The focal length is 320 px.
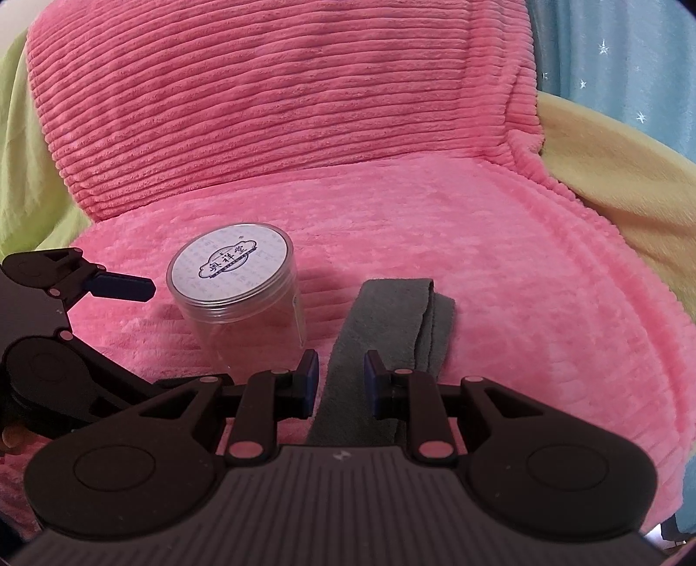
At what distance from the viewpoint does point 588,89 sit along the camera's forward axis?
0.379 m

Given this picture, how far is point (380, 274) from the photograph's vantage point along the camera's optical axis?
30.2cm

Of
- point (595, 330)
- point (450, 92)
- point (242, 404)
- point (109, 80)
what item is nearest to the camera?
point (242, 404)

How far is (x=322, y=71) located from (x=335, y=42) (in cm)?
5.0

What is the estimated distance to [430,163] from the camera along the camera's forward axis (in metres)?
0.490

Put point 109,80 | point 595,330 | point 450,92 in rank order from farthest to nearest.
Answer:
point 450,92 → point 109,80 → point 595,330

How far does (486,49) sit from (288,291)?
51.8 cm

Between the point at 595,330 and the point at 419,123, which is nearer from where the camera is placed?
the point at 595,330

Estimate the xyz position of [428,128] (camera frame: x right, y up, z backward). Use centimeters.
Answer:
(14.3, 25.8, -48.9)

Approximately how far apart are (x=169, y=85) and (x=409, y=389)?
1.585ft

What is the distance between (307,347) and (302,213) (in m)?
0.203

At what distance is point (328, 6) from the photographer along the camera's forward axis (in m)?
0.332

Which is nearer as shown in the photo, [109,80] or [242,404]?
[242,404]

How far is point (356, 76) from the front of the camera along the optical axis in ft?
1.338

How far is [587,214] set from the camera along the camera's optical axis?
0.355 metres

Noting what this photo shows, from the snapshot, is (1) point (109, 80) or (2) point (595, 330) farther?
(1) point (109, 80)

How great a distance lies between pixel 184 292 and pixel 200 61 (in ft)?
1.197

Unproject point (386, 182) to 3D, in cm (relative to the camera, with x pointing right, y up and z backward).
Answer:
(6.1, 14.2, -44.5)

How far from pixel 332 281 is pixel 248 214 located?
0.569ft

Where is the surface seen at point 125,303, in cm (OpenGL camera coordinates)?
(-22.9, -2.2, -28.4)

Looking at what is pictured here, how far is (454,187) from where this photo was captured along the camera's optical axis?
42.8 centimetres

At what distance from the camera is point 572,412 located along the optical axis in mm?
174

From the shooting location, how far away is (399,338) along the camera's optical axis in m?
0.214
